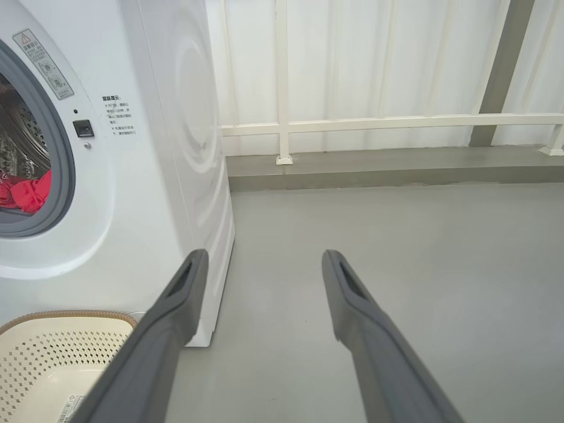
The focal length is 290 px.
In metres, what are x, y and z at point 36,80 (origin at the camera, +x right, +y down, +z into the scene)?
(-0.312, -0.169, 0.345)

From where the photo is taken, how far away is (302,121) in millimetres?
1398

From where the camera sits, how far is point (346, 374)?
56.1 centimetres

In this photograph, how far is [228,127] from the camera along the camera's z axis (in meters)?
1.318

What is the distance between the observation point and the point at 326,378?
554 mm

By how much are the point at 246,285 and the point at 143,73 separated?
57.8cm

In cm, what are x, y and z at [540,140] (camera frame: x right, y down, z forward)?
(120.3, -33.1, 144.3)

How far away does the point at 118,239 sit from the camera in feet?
1.431

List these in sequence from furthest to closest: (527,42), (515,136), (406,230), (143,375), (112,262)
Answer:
(515,136)
(527,42)
(406,230)
(112,262)
(143,375)

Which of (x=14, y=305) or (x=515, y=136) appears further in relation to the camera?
(x=515, y=136)

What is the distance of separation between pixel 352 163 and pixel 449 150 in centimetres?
49.6

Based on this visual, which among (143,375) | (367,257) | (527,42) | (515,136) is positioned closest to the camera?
(143,375)

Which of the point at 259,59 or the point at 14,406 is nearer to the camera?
the point at 14,406

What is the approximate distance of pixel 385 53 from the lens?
1260 millimetres

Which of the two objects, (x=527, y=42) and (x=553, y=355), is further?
(x=527, y=42)

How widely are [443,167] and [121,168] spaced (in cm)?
127.6

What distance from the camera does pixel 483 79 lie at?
125.0 centimetres

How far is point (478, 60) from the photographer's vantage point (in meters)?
1.272

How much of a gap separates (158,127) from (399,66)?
119.9 centimetres

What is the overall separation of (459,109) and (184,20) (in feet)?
4.179

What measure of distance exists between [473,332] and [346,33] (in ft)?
3.805

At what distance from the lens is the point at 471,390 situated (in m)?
0.532

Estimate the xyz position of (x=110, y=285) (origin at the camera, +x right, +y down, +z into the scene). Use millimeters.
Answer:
(-309, 132, 485)
